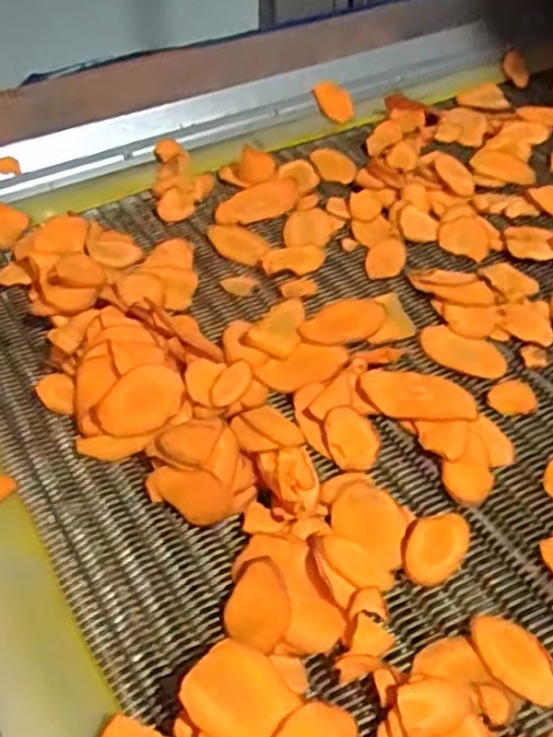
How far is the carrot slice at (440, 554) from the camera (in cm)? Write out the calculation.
Opposite edges: (436, 514), (436, 585)
Real size: about 4.1 cm
Size in pixels = 585 - 514 = 71 px
Focal length: about 740 px
Distance from the camera = focal length * real size / size in pixels = 740 * 4.1 / 71 = 42.7 cm
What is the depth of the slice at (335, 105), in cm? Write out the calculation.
Opposite edges: (325, 81), (344, 123)
Real size: about 4.8 cm
Size in pixels = sqrt((344 - 325)^2 + (123 - 81)^2) = 46 px
Distance from the camera = focal length * real size / size in pixels = 740 * 4.8 / 46 = 77.2 cm
